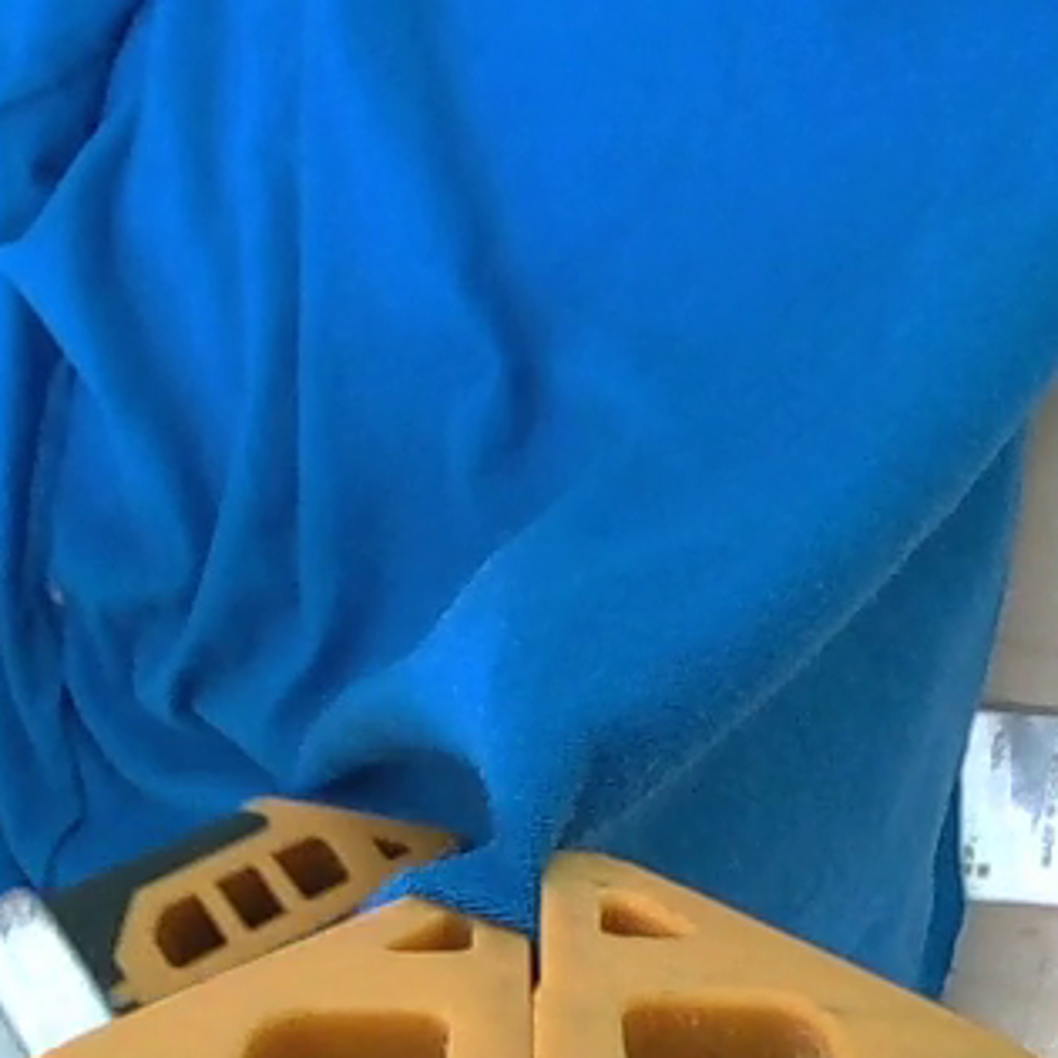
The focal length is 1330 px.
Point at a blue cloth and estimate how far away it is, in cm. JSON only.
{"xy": [559, 119], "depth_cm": 29.8}
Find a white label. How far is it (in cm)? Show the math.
Position in the image: (1036, 844)
Edge pixels: (1036, 713), (1036, 905)
Apparent size = 905 - 713 = 192 px
Real size: about 3.3 cm
Distance from the camera = focal length * real size / apparent size = 1330 * 3.3 / 192 = 22.9 cm
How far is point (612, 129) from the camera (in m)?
0.29
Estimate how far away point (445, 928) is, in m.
0.08
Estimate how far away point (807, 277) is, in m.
0.25
